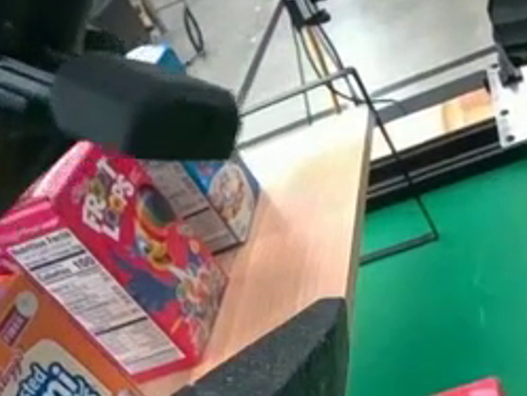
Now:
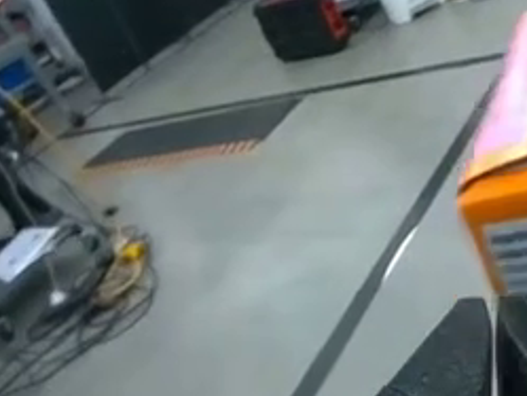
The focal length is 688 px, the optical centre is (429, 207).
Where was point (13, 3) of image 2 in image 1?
out of view
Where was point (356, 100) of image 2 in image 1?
hidden
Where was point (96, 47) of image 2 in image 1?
out of view
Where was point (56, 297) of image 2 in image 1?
out of view
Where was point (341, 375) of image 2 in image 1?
out of view
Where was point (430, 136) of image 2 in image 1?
hidden
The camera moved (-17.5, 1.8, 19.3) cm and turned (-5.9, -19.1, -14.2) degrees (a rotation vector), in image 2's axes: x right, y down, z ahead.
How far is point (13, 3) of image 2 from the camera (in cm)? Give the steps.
Same point in image 1: out of view, so can't triangulate
Estimated depth: about 450.6 cm
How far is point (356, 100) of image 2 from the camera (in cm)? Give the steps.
Same point in image 1: hidden, so can't triangulate
Estimated depth: about 321.8 cm
